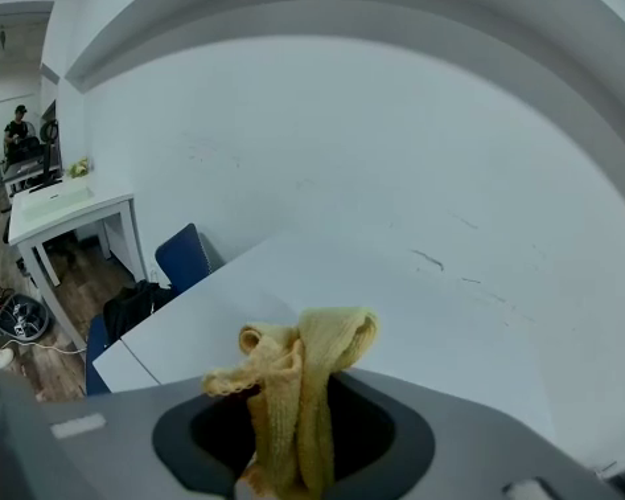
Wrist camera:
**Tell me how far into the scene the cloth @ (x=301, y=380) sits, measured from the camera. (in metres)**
0.077 m

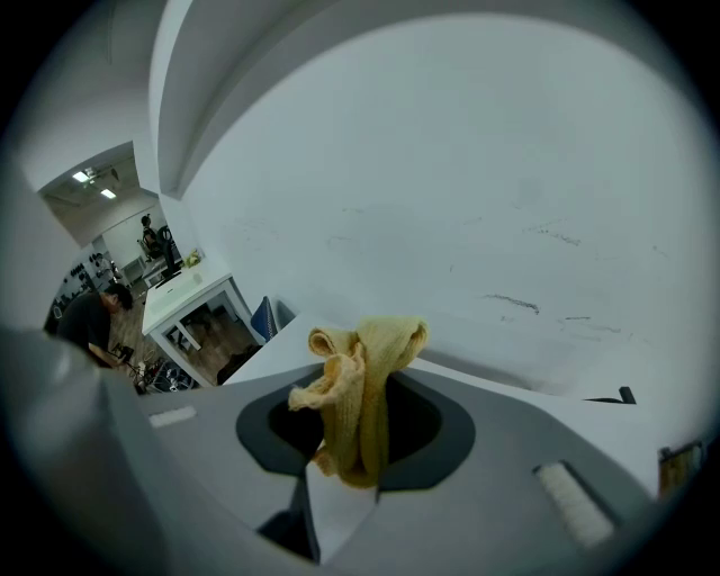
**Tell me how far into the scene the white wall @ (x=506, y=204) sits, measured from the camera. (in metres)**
0.136 m

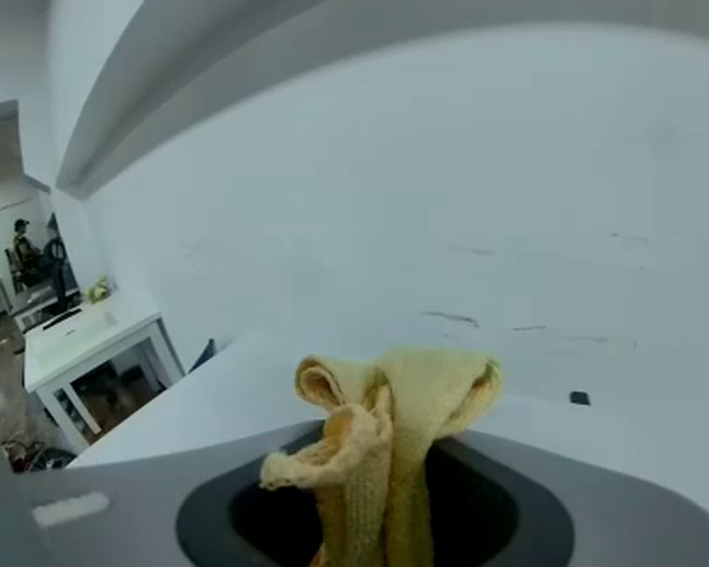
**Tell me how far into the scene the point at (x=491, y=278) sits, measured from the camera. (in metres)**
0.313 m

